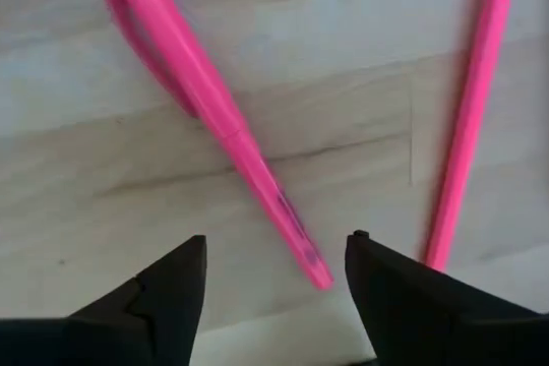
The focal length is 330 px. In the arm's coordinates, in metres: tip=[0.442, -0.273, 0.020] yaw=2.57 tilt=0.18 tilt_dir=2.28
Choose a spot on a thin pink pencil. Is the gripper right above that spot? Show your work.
Thin pink pencil: pixel (463, 153)
Spot straight below the gripper: (262, 224)
Error right in the picture ≈ 0.073 m
Error up in the picture ≈ 0.025 m
Picture right, in the arm's axes = (cos(yaw), sin(yaw)) = (cos(2.57), sin(2.57)) = (-0.841, 0.541)
Picture up, in the arm's axes = (-sin(yaw), cos(yaw)) = (-0.541, -0.841)
Move = error right × picture right + error up × picture up = 0.073 × (-0.841, 0.541) + 0.025 × (-0.541, -0.841) = (-0.075, 0.018) m
New position = tip + move = (0.442, -0.273) + (-0.075, 0.018) = (0.367, -0.255) m
Distance to move = √((-0.075)² + 0.018²) = 0.077 m
Lined up (within 0.02 m)? 0.077 ≥ 0.02, so no
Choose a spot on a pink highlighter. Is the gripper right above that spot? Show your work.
Pink highlighter: pixel (220, 113)
Spot straight below the gripper: (262, 224)
Error right in the picture ≈ -0.015 m
Error up in the picture ≈ 0.042 m
Picture right, in the arm's axes = (cos(yaw), sin(yaw)) = (cos(2.57), sin(2.57)) = (-0.841, 0.541)
Picture up, in the arm's axes = (-sin(yaw), cos(yaw)) = (-0.541, -0.841)
Move = error right × picture right + error up × picture up = -0.015 × (-0.841, 0.541) + 0.042 × (-0.541, -0.841) = (-0.010, -0.043) m
New position = tip + move = (0.442, -0.273) + (-0.010, -0.043) = (0.432, -0.316) m
Distance to move = √((-0.010)² + (-0.043)²) = 0.044 m
Lined up (within 0.02 m)? 0.044 ≥ 0.02, so no
